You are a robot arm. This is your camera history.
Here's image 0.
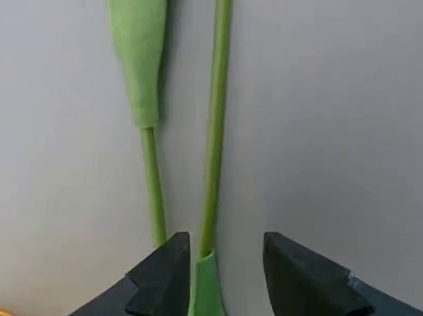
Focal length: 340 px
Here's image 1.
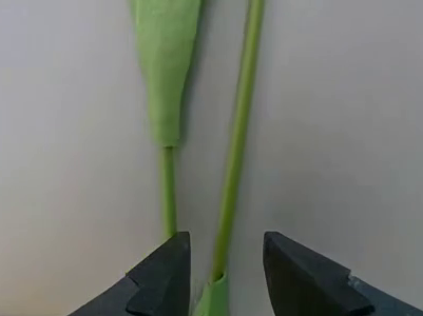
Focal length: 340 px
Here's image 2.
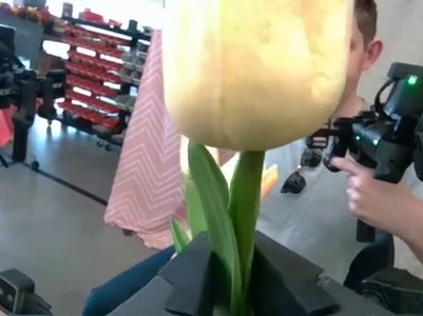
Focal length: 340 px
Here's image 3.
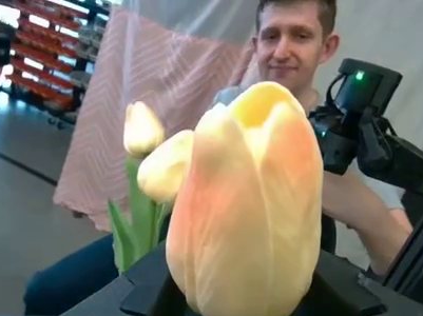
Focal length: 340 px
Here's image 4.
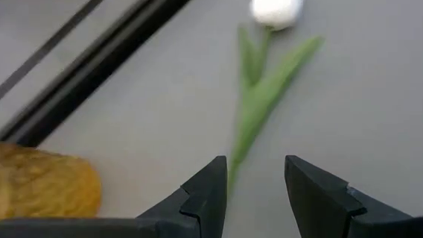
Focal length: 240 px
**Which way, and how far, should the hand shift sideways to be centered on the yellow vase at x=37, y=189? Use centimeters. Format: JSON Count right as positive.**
{"right_cm": -12}

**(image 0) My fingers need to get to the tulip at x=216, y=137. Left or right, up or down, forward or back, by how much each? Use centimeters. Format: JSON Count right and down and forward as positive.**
{"right_cm": 0, "down_cm": -3, "forward_cm": 2}

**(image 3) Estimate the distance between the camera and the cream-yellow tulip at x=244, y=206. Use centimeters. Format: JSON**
{"result_cm": 7}

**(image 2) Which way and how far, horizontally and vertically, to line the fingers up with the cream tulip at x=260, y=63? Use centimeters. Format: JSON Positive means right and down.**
{"right_cm": 0, "down_cm": -6}

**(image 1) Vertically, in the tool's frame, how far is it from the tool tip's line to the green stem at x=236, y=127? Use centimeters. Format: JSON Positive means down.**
{"down_cm": -4}

